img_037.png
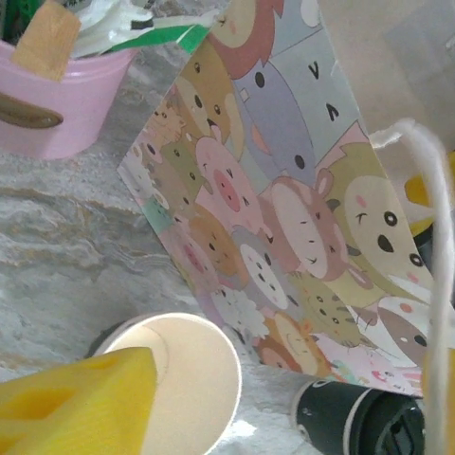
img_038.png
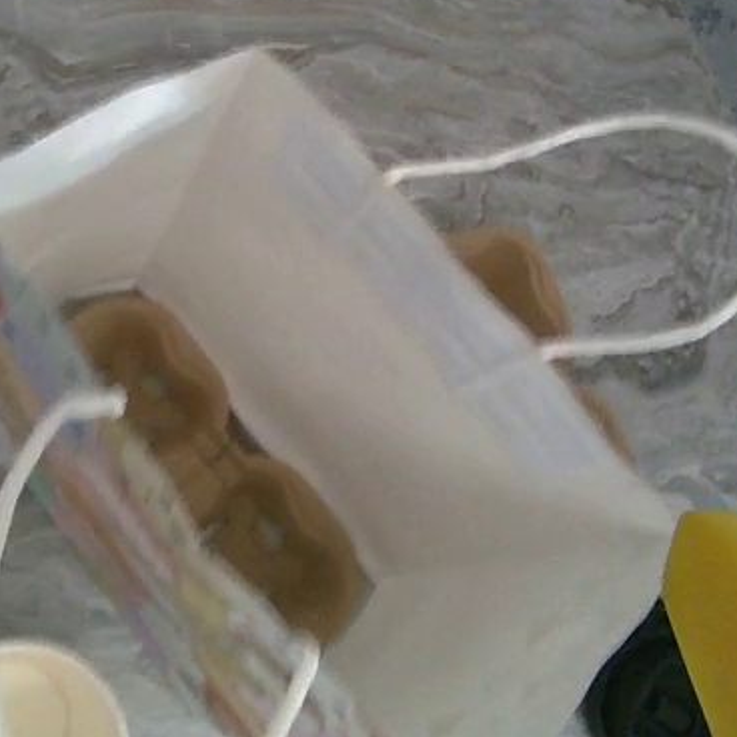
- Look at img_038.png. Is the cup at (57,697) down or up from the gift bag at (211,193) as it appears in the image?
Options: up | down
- down
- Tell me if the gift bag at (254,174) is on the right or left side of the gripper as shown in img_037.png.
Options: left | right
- left
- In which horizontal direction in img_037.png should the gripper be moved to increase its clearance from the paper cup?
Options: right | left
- right
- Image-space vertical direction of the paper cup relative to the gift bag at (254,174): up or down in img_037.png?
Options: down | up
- down
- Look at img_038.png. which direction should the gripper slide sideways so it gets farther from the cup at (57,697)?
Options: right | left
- right
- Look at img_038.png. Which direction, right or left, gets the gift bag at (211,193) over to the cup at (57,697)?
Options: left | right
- left
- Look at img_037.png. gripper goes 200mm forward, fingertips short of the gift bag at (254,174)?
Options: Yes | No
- No
